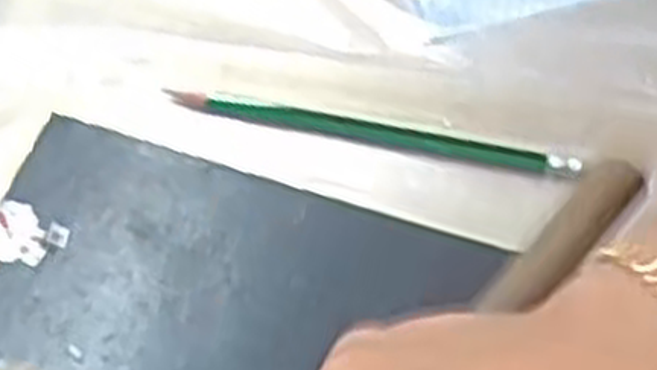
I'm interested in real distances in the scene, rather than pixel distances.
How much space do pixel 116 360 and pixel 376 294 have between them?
9.1cm

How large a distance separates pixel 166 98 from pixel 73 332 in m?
0.11

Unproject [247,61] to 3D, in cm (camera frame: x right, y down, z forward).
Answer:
(-3.3, -5.0, 48.7)

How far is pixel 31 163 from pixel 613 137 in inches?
8.73

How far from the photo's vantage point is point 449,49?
1.613 ft

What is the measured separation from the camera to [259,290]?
42.0cm

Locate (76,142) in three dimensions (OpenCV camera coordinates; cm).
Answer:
(-9.3, -1.6, 44.8)

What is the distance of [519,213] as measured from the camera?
1.500 ft

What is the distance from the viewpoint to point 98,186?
0.44 metres

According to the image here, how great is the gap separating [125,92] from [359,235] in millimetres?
121

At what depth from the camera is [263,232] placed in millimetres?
430

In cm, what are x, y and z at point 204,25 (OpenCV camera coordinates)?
(-5.1, -6.6, 49.4)

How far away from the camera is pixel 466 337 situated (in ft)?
1.06

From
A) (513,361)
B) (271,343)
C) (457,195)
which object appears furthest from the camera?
(457,195)

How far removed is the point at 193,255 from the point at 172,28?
0.370ft

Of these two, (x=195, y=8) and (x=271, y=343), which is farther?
(x=195, y=8)

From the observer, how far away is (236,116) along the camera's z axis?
1.570 feet

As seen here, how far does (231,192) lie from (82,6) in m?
0.12

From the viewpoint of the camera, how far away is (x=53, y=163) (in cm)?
44.2

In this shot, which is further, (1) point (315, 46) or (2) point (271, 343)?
(1) point (315, 46)

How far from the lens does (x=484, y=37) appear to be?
499 millimetres

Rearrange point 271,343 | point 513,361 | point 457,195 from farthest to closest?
point 457,195 > point 271,343 > point 513,361

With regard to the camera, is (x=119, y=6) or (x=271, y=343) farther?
(x=119, y=6)
